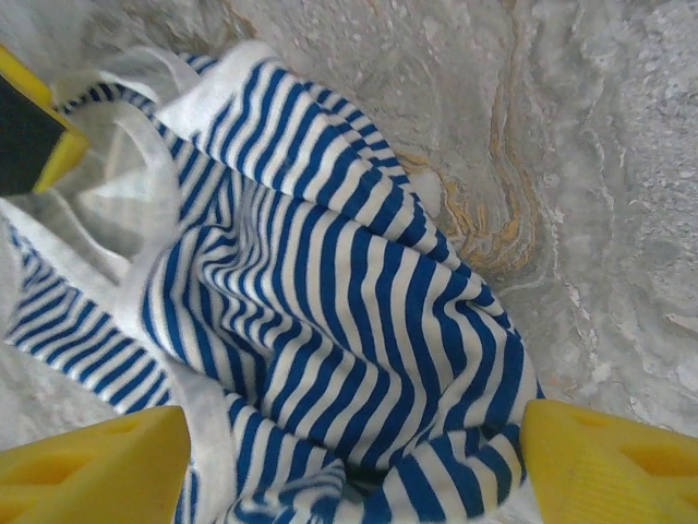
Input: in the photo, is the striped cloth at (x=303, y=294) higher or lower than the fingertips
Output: higher
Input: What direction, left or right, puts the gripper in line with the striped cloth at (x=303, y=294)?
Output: left
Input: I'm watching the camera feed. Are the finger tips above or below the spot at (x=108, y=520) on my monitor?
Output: above
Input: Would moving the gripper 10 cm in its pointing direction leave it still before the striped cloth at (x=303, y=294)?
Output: no
